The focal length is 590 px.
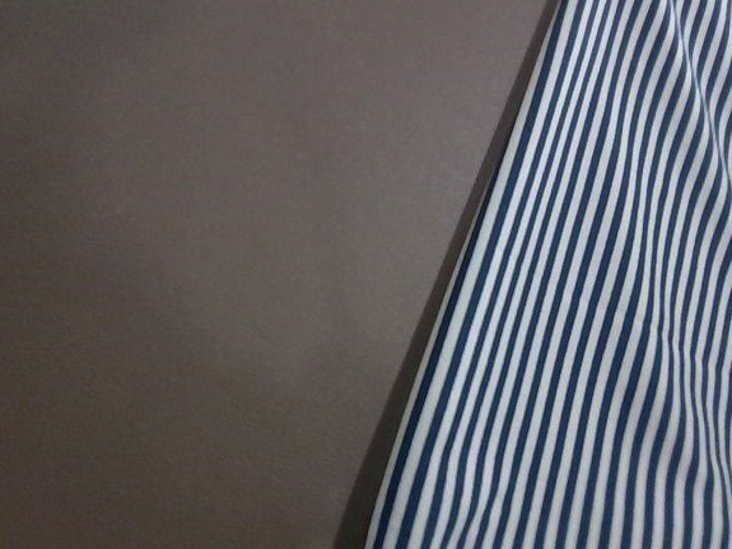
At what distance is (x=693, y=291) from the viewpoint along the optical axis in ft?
0.70

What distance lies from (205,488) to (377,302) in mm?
70

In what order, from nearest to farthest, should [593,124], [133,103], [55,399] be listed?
[55,399]
[133,103]
[593,124]

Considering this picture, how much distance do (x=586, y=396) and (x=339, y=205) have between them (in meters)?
0.10

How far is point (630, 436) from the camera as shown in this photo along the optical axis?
193 mm

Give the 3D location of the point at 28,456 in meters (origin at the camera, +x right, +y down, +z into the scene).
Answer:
(-0.082, 0.044, 0.143)

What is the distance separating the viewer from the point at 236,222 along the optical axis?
6.72 inches

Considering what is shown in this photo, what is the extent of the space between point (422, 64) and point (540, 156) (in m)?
0.05

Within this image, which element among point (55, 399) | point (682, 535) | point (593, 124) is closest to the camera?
point (55, 399)

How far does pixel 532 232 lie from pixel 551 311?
27 millimetres

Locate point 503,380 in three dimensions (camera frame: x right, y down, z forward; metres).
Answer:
(0.042, 0.033, 0.184)

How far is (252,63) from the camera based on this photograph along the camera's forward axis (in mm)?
182

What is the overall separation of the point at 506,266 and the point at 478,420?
0.163 ft

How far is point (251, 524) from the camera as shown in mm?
156

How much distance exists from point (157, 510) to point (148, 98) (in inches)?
4.43

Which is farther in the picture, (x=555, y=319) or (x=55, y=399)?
(x=555, y=319)

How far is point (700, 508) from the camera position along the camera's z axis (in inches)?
7.55

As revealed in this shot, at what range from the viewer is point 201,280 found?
16.5 centimetres

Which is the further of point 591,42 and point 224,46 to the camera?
point 591,42

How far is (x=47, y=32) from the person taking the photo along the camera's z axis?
0.542 ft

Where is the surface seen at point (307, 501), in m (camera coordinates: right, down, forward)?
(-0.016, 0.062, 0.162)

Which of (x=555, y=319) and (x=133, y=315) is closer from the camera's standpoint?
(x=133, y=315)

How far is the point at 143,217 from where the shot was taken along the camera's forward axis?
163mm
